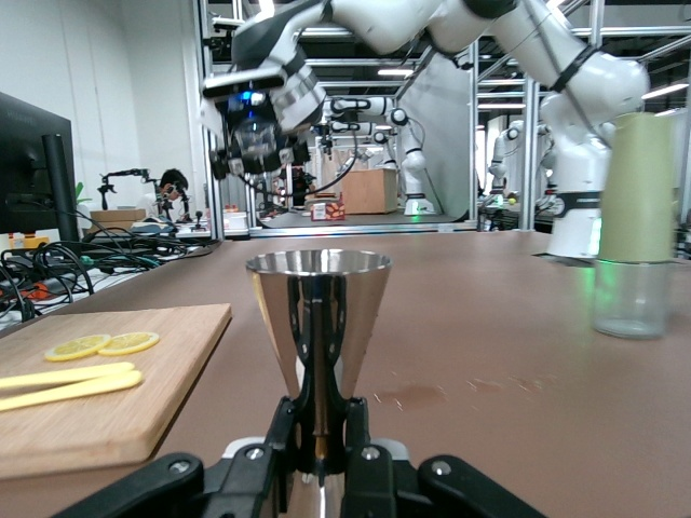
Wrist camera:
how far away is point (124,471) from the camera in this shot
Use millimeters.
254 millimeters
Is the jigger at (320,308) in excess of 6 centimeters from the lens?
Yes
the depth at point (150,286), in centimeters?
80.8 centimeters
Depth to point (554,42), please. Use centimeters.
70.5 centimeters
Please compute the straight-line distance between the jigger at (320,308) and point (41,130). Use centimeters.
128.4 centimeters
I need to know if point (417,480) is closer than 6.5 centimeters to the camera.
No
